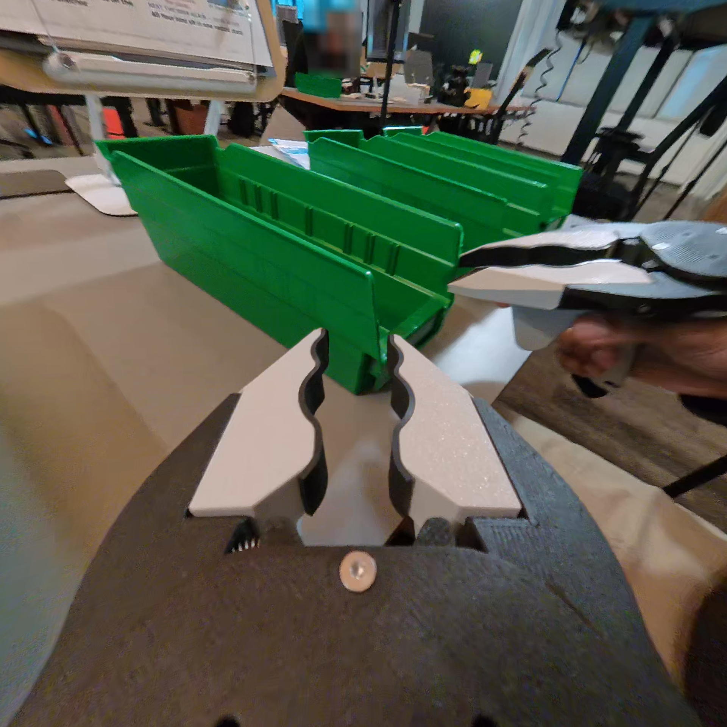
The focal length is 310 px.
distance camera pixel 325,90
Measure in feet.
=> 7.2 ft
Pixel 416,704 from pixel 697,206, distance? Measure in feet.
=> 19.1 ft
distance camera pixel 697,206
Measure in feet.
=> 12.2 ft
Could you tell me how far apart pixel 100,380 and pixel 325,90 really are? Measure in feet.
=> 9.2 ft
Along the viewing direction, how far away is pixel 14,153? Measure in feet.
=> 8.0 ft
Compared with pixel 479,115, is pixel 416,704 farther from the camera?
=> no
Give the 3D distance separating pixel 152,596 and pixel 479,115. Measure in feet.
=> 14.1 ft
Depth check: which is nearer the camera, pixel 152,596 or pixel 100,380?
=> pixel 152,596
